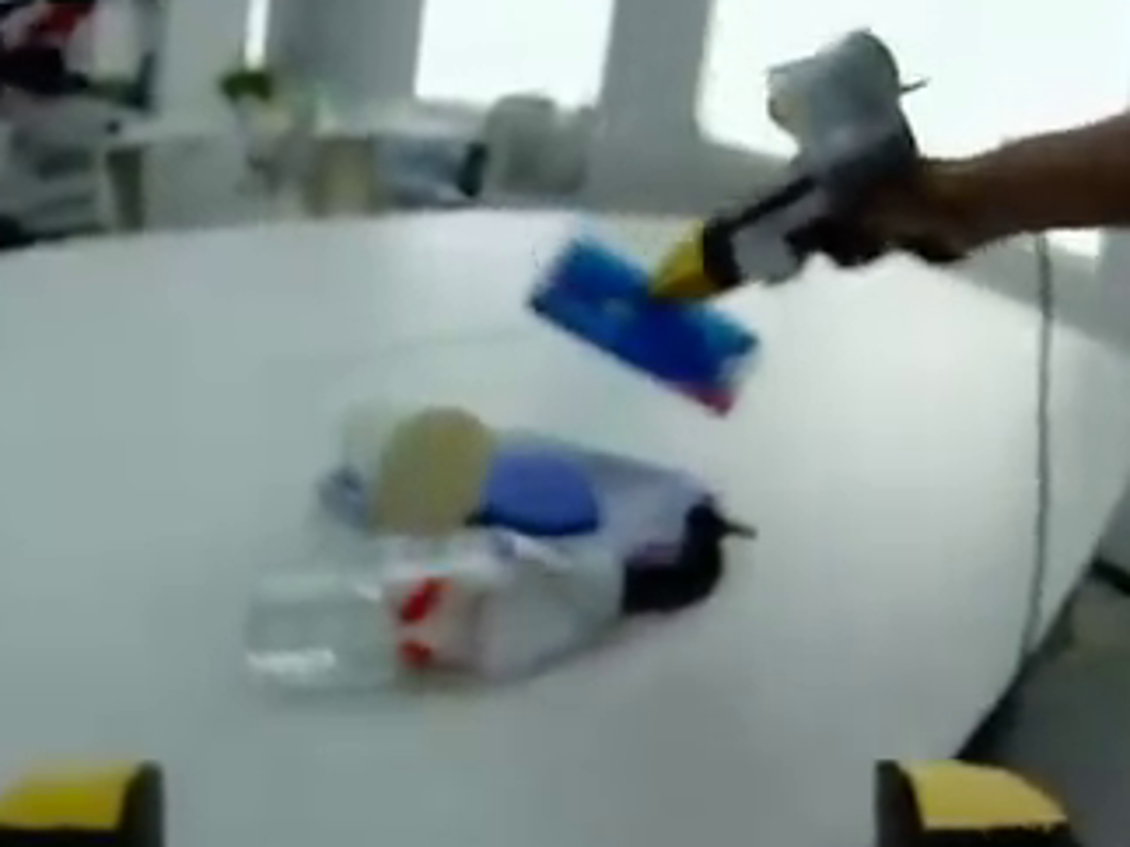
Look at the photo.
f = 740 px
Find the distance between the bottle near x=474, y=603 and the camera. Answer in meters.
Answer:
Around 0.316 meters.
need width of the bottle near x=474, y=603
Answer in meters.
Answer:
Around 0.060 meters.
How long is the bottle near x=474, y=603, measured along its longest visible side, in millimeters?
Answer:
Around 180 millimeters.
